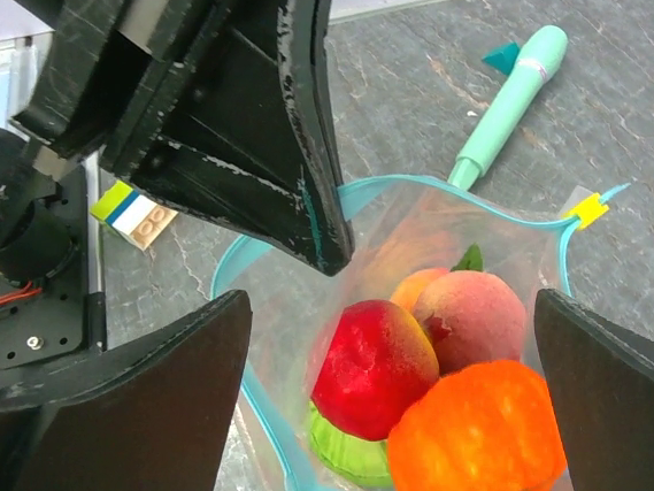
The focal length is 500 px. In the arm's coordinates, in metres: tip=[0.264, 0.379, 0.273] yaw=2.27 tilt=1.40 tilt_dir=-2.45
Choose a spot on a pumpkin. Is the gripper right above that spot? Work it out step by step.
Pumpkin: pixel (476, 455)
Spot straight below the gripper: (389, 385)
Gap right in the image: about 0.035 m
Gap up in the image: about -0.036 m
Image right, in the arm's axes = (cos(yaw), sin(yaw)) = (cos(2.27), sin(2.27)) = (-0.644, 0.765)
Image up, in the arm's axes = (-sin(yaw), cos(yaw)) = (-0.765, -0.644)
Move = gap right * image right + gap up * image up = 0.035 * (-0.644, 0.765) + (-0.036) * (-0.765, -0.644) = (0.005, 0.050) m
Goal = tip + move = (0.264, 0.379) + (0.005, 0.050) = (0.269, 0.429) m
Length of the move = sqrt(0.005^2 + 0.050^2) = 0.050 m
Lined up (within 0.02 m)? 0.050 >= 0.02, so no
